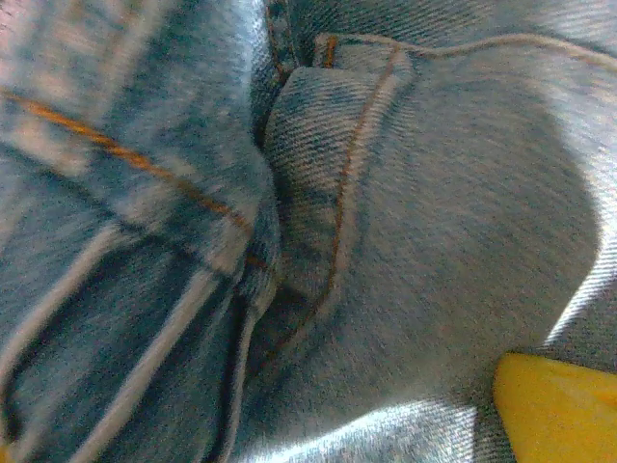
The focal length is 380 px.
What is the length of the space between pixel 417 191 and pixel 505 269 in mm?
28

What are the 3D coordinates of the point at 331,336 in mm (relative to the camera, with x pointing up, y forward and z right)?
(-28, 102, 6)

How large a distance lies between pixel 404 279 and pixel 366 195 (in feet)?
0.076

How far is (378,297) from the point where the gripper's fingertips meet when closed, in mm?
25

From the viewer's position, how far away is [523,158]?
0.089m

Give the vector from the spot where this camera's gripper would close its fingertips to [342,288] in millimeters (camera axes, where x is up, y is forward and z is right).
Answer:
(20, 7, 8)

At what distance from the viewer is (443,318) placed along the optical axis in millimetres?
93

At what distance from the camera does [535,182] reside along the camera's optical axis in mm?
87

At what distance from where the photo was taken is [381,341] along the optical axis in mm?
97

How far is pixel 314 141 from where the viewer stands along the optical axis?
0.317 feet

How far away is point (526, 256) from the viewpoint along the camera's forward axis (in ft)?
0.287

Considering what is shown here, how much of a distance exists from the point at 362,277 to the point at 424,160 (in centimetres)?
3.4

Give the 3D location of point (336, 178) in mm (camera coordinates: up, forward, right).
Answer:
(13, 95, 7)

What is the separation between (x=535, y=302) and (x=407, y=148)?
4.8 cm

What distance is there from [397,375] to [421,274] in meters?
0.028

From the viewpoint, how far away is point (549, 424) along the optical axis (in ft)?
0.241

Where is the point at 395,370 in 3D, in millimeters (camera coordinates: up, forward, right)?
(-36, 98, 22)

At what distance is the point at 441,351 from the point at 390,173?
47mm

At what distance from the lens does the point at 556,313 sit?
0.291 ft

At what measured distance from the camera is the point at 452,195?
9.2 cm
